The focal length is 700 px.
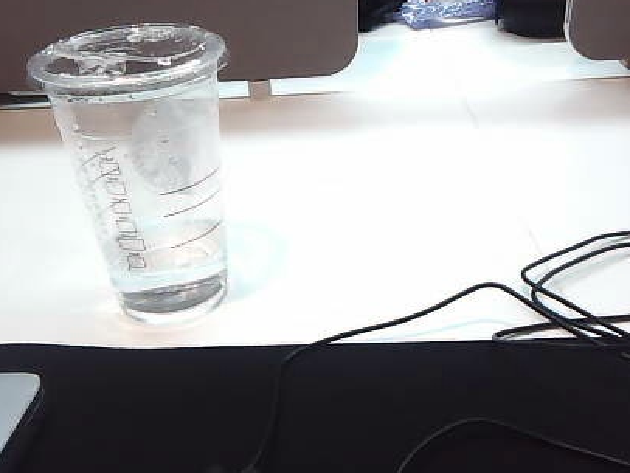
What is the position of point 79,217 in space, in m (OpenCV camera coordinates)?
(-0.174, -0.014, 0.519)

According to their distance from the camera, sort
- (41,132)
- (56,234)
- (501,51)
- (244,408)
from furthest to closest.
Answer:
(501,51)
(41,132)
(56,234)
(244,408)

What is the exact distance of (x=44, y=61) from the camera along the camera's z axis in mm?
334

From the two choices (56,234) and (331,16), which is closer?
(56,234)

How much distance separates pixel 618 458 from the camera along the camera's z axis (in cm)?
29.1

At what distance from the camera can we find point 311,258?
45.1 centimetres

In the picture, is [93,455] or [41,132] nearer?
[93,455]

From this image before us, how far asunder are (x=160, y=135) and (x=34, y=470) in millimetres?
157

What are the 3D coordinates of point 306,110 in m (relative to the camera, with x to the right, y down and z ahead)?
(-0.008, -0.125, 0.696)

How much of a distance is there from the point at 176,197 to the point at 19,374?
4.36 inches

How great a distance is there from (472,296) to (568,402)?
3.80 inches

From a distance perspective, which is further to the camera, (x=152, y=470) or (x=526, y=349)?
(x=526, y=349)

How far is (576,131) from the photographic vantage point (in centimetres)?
61.0

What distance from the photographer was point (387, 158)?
0.582m

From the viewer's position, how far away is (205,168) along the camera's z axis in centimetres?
36.2

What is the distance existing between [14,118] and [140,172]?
17.59 inches

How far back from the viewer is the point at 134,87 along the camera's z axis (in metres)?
0.315

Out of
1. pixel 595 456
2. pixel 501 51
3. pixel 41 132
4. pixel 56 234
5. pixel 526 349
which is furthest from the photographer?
pixel 501 51

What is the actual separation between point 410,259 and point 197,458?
7.80 inches

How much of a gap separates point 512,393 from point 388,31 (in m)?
0.707

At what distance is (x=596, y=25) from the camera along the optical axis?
2.270 ft

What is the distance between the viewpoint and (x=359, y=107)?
69.2 centimetres

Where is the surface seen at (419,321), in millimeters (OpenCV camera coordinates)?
(57, 47, 387)
